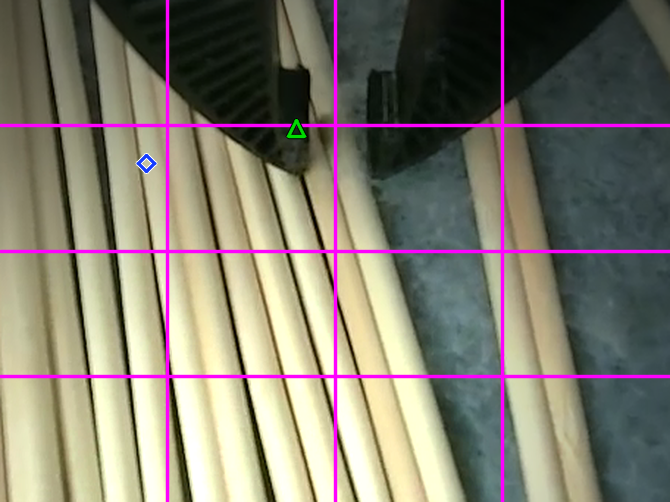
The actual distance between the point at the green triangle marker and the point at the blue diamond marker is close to 3.1 centimeters.
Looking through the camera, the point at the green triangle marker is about 10.8 centimeters away.
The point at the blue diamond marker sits 12.0 centimeters from the camera.
